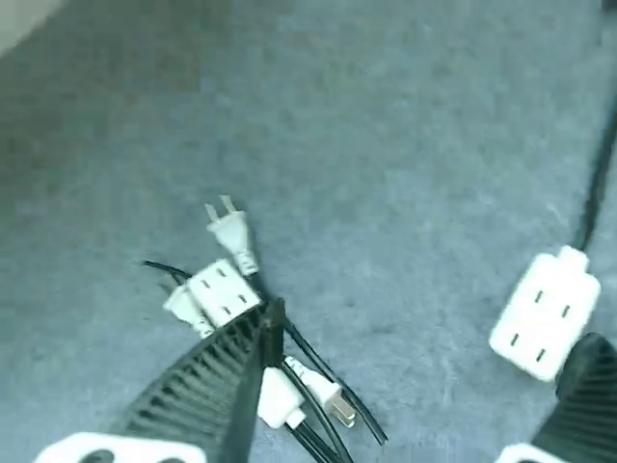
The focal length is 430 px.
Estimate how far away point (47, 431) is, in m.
0.41
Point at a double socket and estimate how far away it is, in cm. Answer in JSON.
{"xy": [546, 313], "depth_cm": 21.7}
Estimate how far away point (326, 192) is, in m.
0.27
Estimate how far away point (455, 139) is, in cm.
23.6
